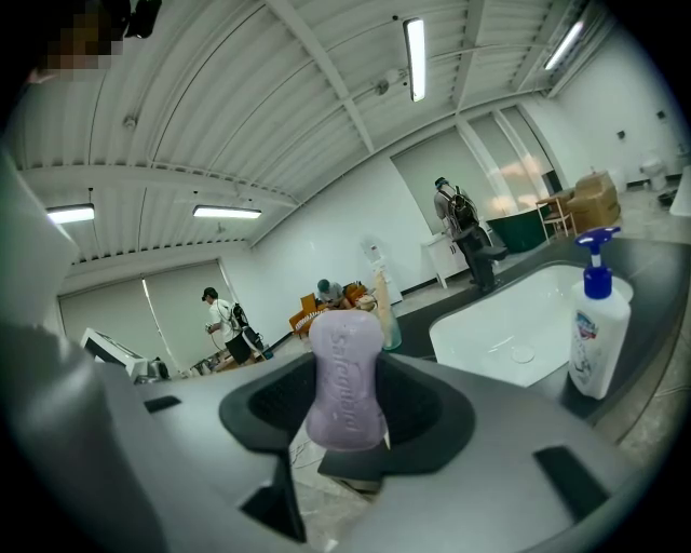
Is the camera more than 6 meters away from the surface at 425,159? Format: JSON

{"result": false}

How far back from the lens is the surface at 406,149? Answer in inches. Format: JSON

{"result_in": 95.5}

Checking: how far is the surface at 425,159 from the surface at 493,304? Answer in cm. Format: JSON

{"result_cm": 310.7}

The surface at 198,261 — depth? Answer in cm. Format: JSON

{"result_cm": 265.0}

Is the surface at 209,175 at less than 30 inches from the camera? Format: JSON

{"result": false}

